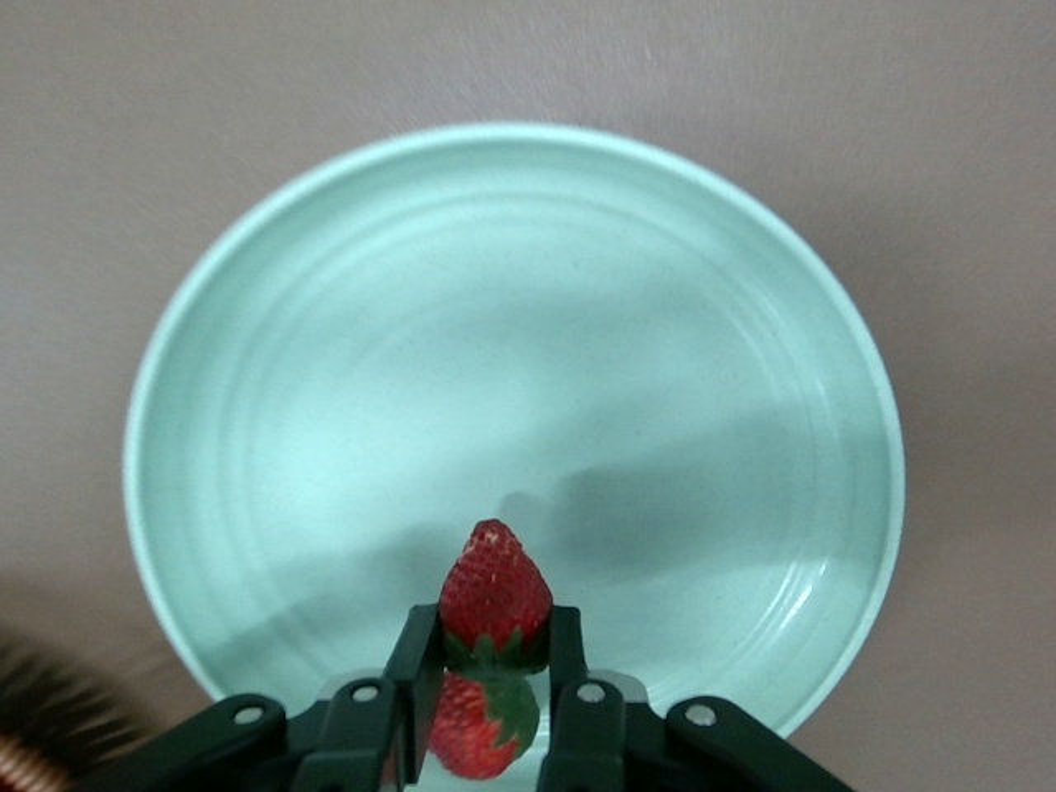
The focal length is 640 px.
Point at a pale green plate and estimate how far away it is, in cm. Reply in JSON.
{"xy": [332, 332], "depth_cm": 17.0}
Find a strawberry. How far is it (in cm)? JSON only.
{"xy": [494, 598], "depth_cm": 14.7}
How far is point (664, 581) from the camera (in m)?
0.188
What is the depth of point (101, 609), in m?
0.202
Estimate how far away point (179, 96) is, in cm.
16.0
